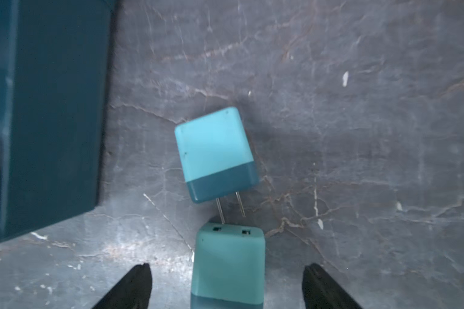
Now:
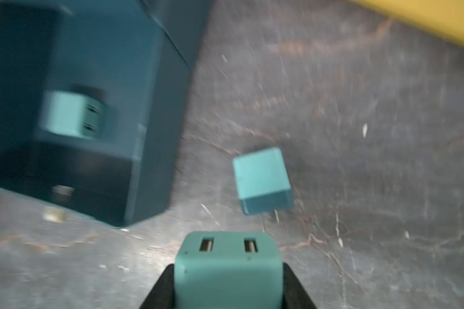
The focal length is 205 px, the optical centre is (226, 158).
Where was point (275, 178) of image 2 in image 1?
[232, 149]
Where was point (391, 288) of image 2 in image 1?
[382, 273]
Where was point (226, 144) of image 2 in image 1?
[169, 110]
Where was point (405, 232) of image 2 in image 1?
[397, 203]
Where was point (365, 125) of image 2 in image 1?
[346, 72]
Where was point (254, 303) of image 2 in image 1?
moved
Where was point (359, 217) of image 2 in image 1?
[342, 190]
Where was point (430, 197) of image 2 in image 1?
[425, 158]
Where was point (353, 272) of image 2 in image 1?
[337, 259]
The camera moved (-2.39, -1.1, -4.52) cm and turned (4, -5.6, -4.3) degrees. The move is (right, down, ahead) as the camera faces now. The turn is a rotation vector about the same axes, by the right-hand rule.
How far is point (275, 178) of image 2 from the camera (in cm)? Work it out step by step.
Match in image 1: (232, 149)
Lens distortion: small
Corrected for the turn = (232, 149) rotated by (-4, 5.6, 4.3) degrees = (252, 165)
Disparity in x = 252 - 275 = -23 px
Pixels from centre = 252 - 226 = 26 px
Depth = (focal length * move right - pixels from centre * move ahead) / disparity = (205 * (-2.39) - 26 * (-4.52)) / (-23) = (-489.95 - (-117.52)) / (-23) = -372.43 / (-23) = 16.2 cm
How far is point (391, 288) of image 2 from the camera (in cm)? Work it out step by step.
Match in image 1: (382, 273)
Lens distortion: small, but non-square pixels can throw off triangulation
Depth ≈ 15.8 cm
